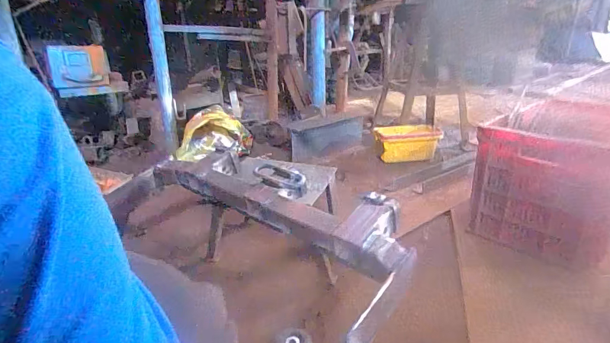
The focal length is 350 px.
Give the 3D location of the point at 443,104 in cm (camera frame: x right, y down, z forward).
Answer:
(100.0, -48.6, 256.0)

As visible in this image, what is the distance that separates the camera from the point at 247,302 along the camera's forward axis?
2.953 feet

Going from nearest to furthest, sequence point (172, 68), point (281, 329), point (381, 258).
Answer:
1. point (381, 258)
2. point (281, 329)
3. point (172, 68)

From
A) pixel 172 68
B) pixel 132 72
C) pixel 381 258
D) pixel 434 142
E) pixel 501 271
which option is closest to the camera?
pixel 381 258

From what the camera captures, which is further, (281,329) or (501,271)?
(501,271)

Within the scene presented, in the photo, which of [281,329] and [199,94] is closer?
[281,329]

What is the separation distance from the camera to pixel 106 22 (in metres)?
1.648

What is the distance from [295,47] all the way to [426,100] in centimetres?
108.6

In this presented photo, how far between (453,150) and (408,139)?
17.04 inches

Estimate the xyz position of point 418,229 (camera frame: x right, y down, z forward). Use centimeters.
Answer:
(38.0, 19.3, 118.5)

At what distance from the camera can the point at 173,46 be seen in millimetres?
2089

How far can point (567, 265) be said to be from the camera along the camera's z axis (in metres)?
0.904

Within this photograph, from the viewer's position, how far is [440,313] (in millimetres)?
831

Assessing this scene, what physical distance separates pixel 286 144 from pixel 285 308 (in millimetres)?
1256

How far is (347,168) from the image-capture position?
1919mm

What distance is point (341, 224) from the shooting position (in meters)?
0.613

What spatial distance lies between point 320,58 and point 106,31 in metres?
1.096

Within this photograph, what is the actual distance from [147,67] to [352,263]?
5.566 ft

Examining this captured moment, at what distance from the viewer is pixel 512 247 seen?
3.269 ft

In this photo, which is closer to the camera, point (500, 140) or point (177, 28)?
point (500, 140)

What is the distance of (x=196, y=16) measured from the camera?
2.080 metres

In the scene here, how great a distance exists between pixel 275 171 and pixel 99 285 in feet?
1.990

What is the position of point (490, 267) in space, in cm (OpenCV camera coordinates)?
(50.0, 26.0, 95.6)
